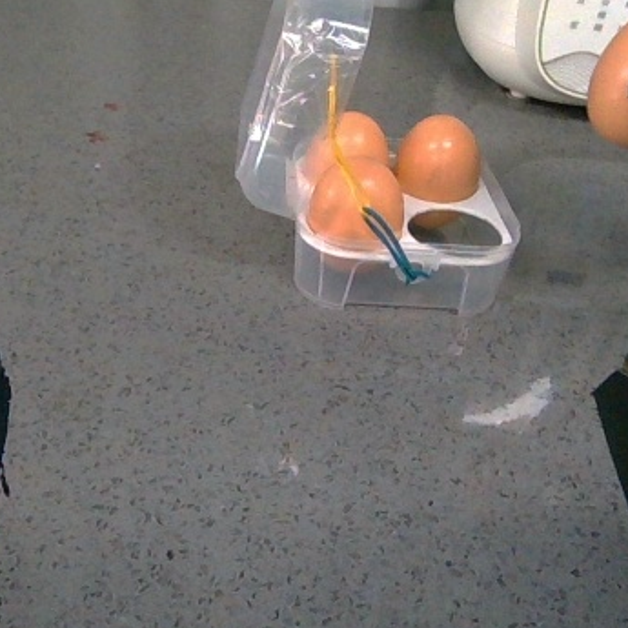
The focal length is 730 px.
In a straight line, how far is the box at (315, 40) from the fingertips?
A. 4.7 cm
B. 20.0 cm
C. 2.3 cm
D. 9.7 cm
B
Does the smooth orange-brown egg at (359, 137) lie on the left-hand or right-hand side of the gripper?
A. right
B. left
A
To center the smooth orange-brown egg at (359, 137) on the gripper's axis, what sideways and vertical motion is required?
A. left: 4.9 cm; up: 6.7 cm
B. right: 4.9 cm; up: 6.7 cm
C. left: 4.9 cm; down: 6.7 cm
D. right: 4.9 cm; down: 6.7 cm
D
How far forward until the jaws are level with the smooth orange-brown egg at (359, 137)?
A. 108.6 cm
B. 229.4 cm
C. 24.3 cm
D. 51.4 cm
C
